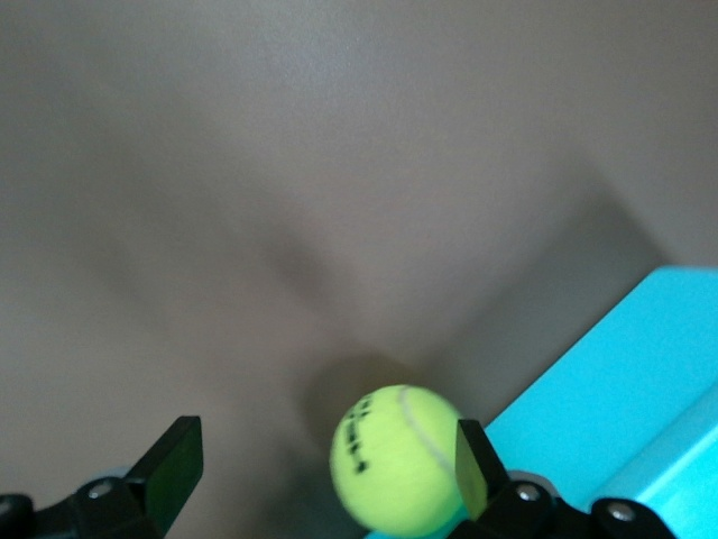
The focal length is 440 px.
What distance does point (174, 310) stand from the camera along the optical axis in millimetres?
218

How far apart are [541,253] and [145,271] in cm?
20.2

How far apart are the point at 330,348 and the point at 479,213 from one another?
0.10m

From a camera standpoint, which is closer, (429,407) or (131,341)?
(429,407)

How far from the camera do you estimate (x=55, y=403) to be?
220 mm

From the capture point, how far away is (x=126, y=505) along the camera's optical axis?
101mm

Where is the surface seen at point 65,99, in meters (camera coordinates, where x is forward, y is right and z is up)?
(0.202, -0.139, 0.081)

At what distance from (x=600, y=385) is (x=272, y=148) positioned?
18.7 centimetres

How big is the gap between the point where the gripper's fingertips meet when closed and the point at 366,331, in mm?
70

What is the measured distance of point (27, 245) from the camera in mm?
209

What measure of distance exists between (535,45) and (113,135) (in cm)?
20.9

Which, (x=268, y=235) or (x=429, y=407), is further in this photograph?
(x=268, y=235)

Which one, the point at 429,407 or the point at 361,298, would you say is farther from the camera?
the point at 361,298

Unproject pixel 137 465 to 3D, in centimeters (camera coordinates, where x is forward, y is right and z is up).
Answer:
(11.7, -6.1, -5.3)

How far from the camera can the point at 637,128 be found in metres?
0.22

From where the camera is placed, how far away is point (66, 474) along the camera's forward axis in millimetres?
226

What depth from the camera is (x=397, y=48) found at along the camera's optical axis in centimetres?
20.8

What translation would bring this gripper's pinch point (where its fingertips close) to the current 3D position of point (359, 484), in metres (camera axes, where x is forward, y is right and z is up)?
(0.003, 0.010, -0.023)

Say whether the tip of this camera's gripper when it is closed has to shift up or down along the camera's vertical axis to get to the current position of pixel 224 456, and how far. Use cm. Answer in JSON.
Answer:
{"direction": "down", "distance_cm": 3.9}

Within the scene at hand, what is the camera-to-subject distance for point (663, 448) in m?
0.14

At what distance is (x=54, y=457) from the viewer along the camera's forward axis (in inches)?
8.82

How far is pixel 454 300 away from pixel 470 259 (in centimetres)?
2.2

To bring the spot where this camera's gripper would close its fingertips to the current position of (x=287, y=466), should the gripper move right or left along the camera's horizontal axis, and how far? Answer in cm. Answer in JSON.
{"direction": "left", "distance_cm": 2.9}

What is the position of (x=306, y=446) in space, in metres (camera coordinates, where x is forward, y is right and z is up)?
(0.232, -0.029, -0.094)

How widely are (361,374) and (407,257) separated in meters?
0.07
